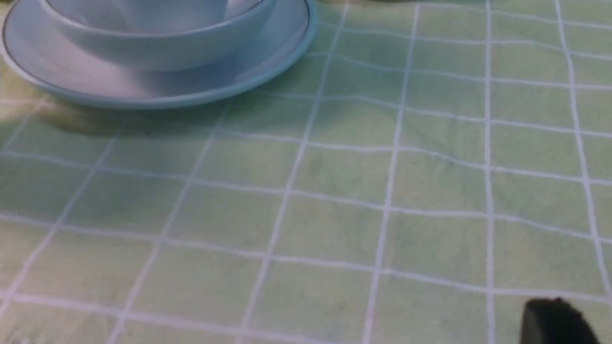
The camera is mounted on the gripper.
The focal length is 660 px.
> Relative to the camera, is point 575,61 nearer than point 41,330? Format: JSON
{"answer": false}
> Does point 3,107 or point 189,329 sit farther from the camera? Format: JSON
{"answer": "point 3,107"}
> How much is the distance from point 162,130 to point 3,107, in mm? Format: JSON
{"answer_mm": 88}
